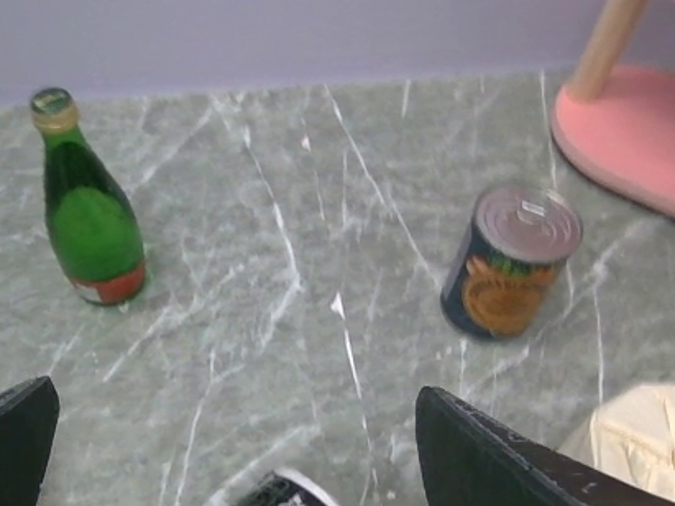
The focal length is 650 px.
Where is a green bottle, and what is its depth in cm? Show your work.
Location: (91, 220)
Opposite edges: (46, 207), (116, 184)
Span in the image = sqrt((116 - 46)^2 + (207 - 184)^2) = 74 px
Actual span: about 5.1 cm
Depth = focal length * actual span / span in the image = 650 * 5.1 / 74 = 44.8 cm
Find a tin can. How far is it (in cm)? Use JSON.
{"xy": [521, 237], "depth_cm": 43.6}
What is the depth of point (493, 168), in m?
0.620
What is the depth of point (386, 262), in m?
0.557
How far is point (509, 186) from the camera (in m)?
0.461
